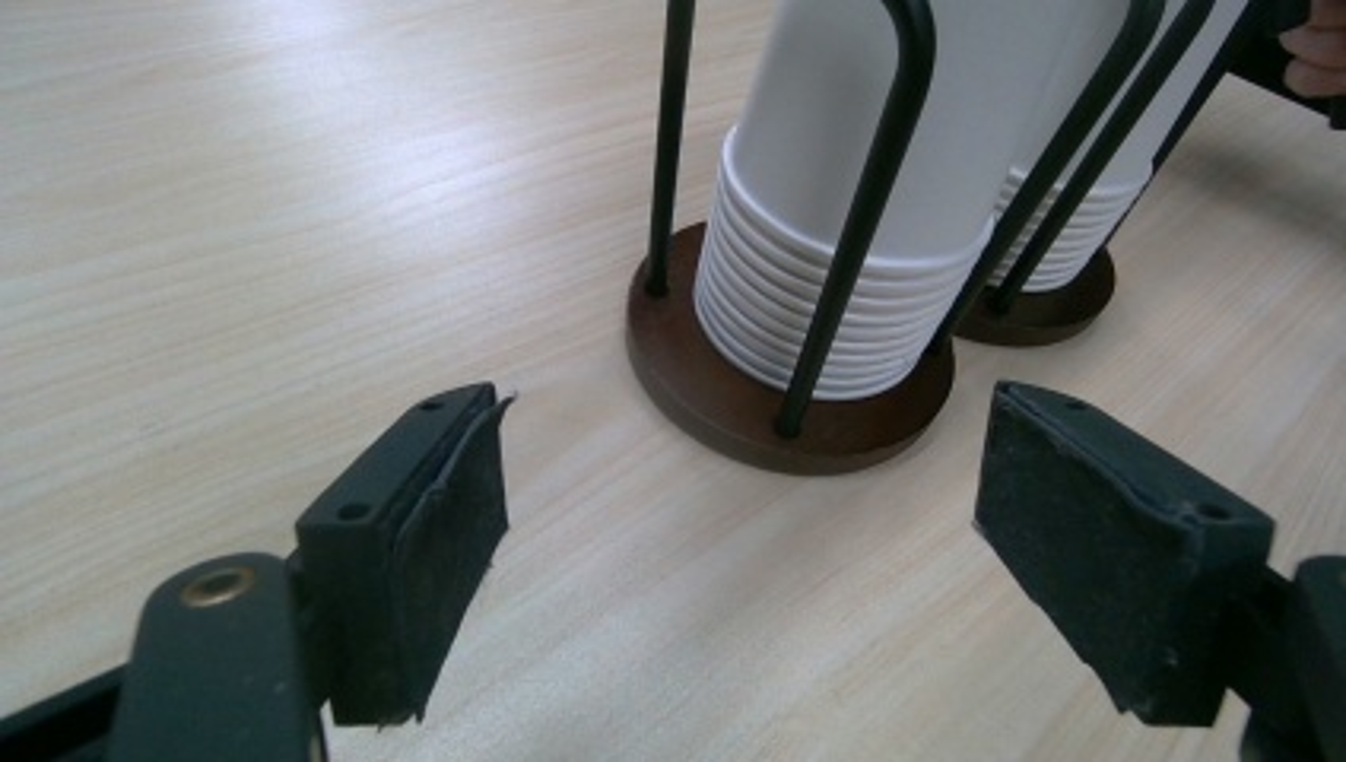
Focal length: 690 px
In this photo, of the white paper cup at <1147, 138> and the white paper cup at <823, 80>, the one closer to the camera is the white paper cup at <823, 80>.
